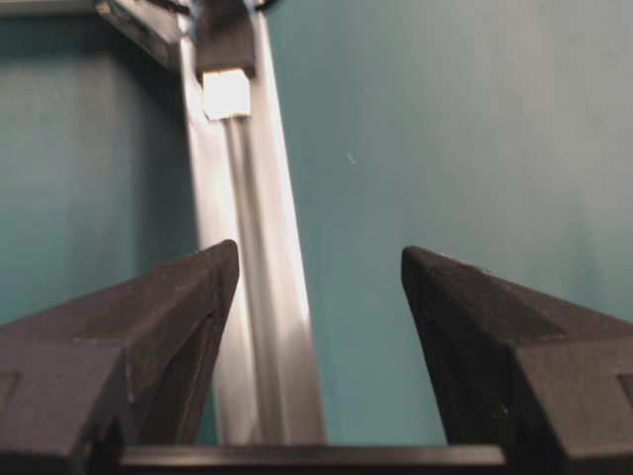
Query: how far is the spot at pixel (154, 242) from the spot at pixel (305, 380) in real life
(Unit: centimetres)
Result: 7.3 cm
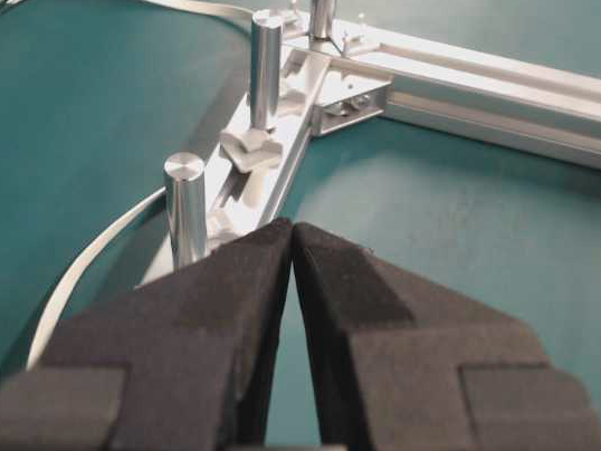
Query: how far is the spot at pixel (388, 445) from the spot at pixel (333, 179) in real life
(Unit: centimetres)
Result: 23.4 cm
